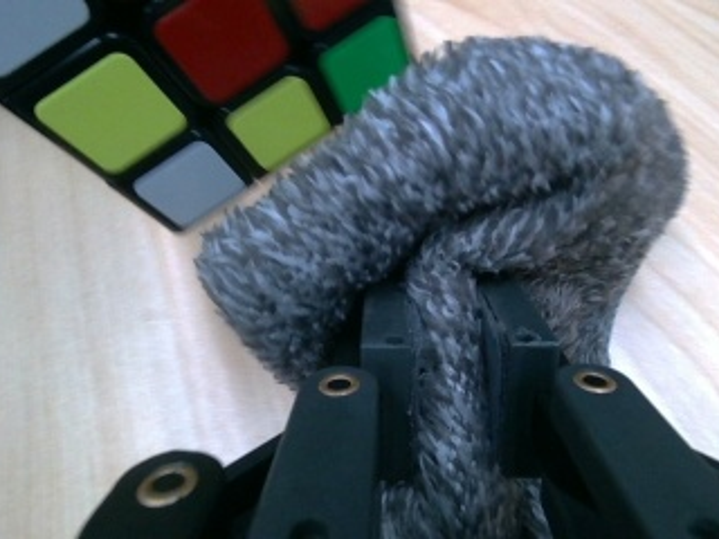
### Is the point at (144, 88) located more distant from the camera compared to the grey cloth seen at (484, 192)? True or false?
true

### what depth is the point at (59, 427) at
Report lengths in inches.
6.1 inches

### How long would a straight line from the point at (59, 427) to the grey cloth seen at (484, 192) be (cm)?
14.7 centimeters

